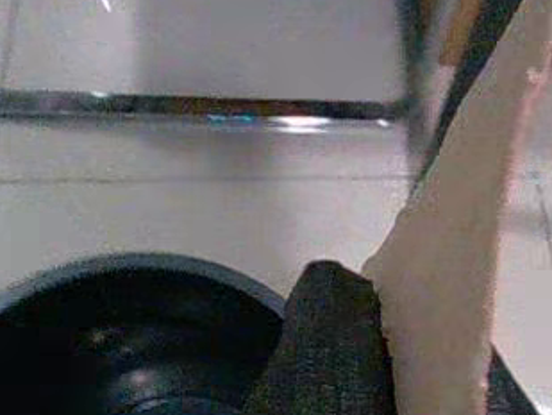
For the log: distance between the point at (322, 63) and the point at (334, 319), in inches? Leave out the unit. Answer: 30.6
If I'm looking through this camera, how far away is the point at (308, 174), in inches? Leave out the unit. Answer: 30.1
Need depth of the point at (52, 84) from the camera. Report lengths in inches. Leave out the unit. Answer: 31.8
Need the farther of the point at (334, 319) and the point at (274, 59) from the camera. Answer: point at (274, 59)
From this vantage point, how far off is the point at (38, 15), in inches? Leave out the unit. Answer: 33.3
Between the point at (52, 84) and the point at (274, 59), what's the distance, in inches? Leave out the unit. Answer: 9.6
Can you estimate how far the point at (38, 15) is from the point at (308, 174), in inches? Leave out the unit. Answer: 14.3
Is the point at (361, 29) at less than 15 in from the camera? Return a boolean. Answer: False
